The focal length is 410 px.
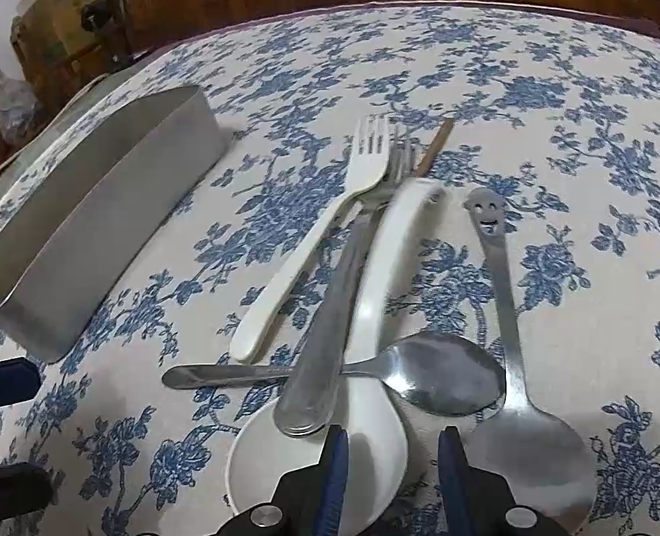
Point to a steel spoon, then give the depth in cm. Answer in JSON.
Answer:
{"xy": [442, 382], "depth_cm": 13.1}

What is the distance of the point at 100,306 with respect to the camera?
0.220 m

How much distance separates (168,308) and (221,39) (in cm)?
61.3

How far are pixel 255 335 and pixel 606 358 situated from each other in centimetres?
13.7

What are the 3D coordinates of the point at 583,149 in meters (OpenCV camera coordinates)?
(0.144, -0.077, 0.201)

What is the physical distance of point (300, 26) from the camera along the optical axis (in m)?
0.534

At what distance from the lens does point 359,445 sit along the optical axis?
121 millimetres

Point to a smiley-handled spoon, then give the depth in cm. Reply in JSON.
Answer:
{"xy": [510, 357], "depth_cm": 13.2}

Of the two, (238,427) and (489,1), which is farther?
(489,1)

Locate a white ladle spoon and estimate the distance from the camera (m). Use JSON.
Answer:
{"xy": [374, 445], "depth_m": 0.120}

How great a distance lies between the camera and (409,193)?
0.173m

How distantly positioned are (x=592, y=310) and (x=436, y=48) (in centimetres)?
31.6

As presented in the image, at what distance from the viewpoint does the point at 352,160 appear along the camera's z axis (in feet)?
0.768

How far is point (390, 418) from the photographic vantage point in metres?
0.124

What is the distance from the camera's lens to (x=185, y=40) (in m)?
1.450

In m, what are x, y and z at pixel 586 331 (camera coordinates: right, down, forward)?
(0.096, 0.021, 0.130)

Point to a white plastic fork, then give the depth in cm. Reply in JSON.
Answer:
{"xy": [321, 225], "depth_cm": 19.3}

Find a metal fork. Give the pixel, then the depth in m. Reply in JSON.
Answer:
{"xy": [334, 303], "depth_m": 0.154}

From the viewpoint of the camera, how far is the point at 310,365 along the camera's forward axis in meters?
0.136

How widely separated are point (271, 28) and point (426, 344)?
62.0 cm

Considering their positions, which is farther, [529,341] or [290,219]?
[290,219]

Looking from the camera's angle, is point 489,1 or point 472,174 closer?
point 472,174
